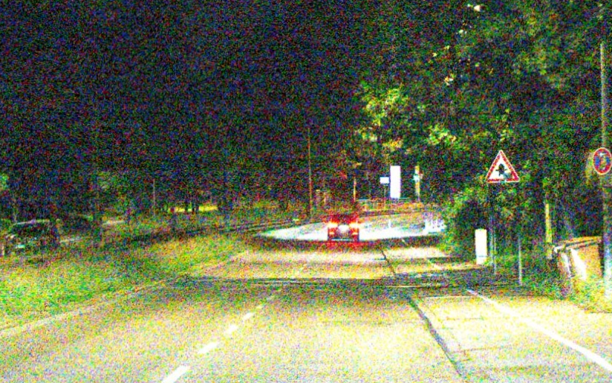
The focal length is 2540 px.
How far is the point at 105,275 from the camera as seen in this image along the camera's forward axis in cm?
5254

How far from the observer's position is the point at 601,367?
24976 millimetres

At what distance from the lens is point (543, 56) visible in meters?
50.1

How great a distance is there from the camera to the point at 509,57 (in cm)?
5464
